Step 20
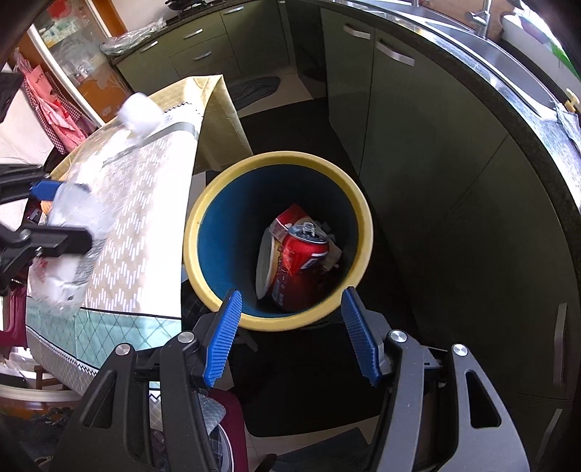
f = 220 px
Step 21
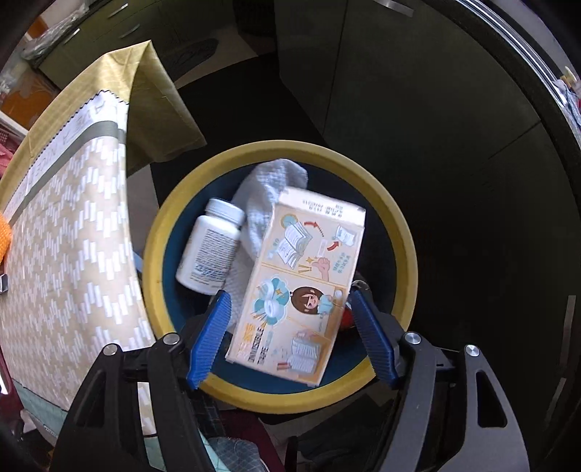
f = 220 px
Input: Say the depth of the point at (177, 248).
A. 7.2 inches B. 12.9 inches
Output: A. 7.2 inches
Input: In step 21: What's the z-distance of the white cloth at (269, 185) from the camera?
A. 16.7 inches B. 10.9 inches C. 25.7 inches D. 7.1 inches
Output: D. 7.1 inches
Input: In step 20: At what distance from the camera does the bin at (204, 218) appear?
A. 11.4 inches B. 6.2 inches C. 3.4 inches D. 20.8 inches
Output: A. 11.4 inches
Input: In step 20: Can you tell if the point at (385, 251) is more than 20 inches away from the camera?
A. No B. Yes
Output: B. Yes
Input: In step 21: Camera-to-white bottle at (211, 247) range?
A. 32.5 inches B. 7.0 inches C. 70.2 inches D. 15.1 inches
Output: B. 7.0 inches
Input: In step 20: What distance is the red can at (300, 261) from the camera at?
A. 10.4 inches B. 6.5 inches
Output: A. 10.4 inches
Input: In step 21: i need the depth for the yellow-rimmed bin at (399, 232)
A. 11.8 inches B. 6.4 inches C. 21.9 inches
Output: B. 6.4 inches
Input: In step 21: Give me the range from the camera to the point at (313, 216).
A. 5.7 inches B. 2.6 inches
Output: A. 5.7 inches
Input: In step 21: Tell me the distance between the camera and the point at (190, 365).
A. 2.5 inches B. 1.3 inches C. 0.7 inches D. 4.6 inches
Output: A. 2.5 inches
